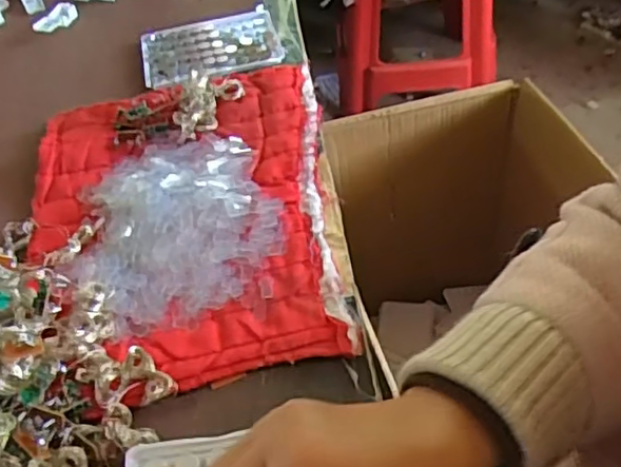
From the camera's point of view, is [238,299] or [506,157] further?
[506,157]

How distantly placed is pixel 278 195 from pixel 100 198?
13.3 cm

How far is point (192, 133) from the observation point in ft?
1.76

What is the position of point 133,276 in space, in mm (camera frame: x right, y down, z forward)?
(-119, 29, 444)

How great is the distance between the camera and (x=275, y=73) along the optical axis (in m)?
0.60

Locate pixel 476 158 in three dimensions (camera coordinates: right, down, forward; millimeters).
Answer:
(249, -113, 1005)

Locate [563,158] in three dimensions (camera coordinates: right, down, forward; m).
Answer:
(0.392, -0.116, 1.035)

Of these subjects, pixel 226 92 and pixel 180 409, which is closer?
pixel 180 409

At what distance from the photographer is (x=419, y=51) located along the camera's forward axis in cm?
199.6

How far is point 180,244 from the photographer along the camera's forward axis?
1.503 feet

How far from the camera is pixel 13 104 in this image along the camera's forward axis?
0.62 meters

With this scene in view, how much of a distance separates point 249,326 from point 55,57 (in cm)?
42.0

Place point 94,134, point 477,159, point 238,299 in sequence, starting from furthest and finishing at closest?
1. point 477,159
2. point 94,134
3. point 238,299

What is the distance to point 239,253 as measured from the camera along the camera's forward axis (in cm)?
45.5

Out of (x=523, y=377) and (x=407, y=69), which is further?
(x=407, y=69)

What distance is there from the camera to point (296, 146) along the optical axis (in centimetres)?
52.6

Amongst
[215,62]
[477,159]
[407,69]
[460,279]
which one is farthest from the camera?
[407,69]

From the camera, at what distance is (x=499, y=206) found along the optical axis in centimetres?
107.1

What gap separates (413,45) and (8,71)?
4.947 ft

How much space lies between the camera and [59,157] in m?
0.53

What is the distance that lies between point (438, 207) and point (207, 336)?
702 mm

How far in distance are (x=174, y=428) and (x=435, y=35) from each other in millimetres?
1835

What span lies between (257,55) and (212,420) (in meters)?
0.37
